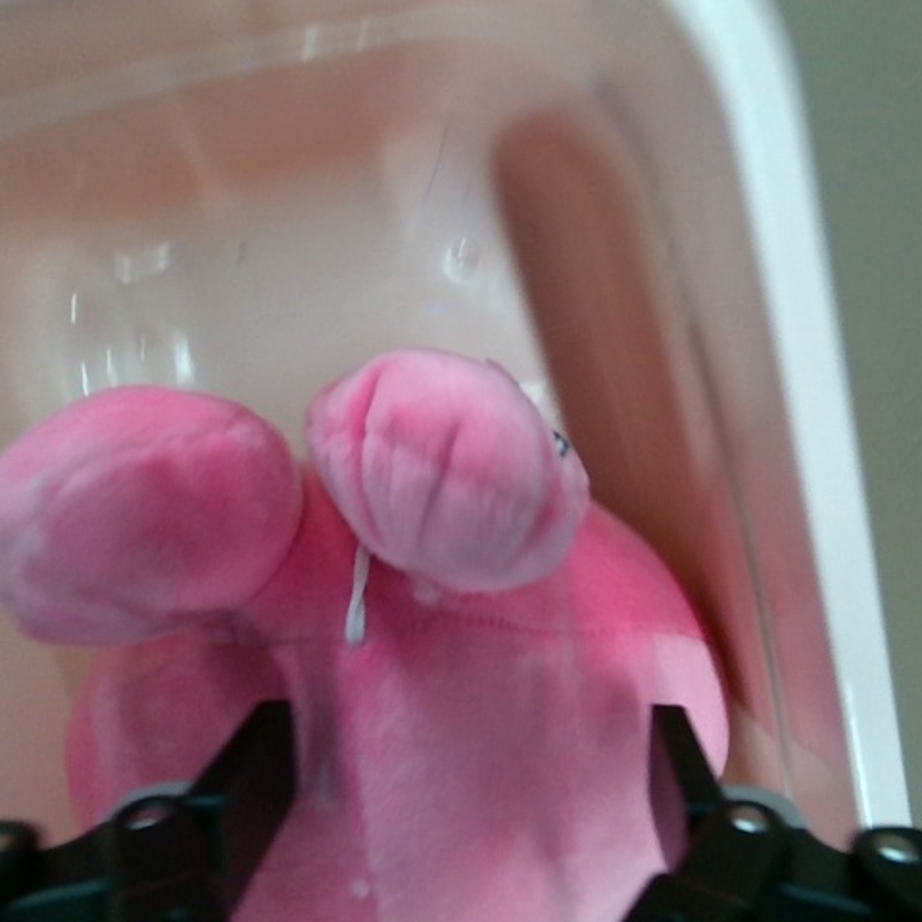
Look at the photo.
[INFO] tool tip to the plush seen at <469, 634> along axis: 8 millimetres
